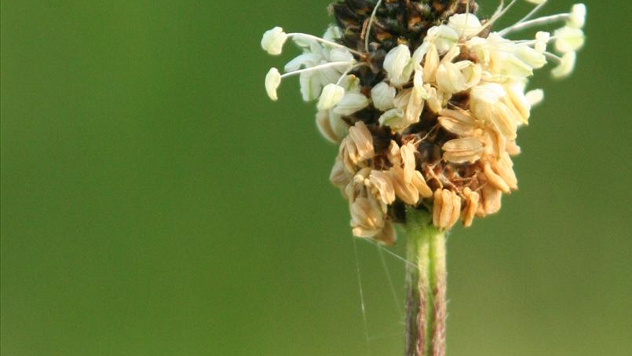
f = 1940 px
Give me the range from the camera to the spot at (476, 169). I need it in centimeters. Around 9.9 centimeters.
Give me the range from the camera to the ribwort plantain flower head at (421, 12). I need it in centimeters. Around 9.4 centimeters.
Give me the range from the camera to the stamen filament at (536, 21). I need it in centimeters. Around 10.4 centimeters.
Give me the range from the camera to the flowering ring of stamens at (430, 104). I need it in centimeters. Around 9.6 centimeters.
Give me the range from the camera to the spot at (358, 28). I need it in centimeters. Around 9.5 centimeters.
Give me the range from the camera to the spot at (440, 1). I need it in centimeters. Around 9.4 centimeters.
